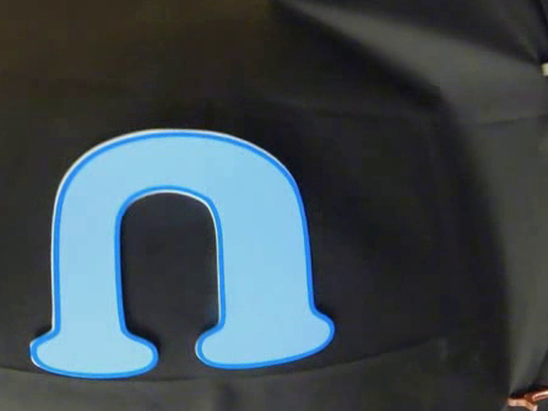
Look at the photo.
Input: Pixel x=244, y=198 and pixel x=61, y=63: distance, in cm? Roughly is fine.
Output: Around 29 cm, point to point.
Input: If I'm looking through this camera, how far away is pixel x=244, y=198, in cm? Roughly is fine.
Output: The camera is 46 cm from pixel x=244, y=198.
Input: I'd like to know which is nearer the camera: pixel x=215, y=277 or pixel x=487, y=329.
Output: Pixel x=215, y=277 is nearer the lens.
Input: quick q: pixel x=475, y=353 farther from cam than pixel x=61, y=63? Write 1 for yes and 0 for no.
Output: 1
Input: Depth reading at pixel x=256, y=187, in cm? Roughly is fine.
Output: The camera is 46 cm from pixel x=256, y=187.
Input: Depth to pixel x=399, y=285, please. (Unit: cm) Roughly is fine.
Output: That's 54 cm.
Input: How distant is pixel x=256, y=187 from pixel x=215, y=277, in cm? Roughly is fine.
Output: Straight line: 13 cm.
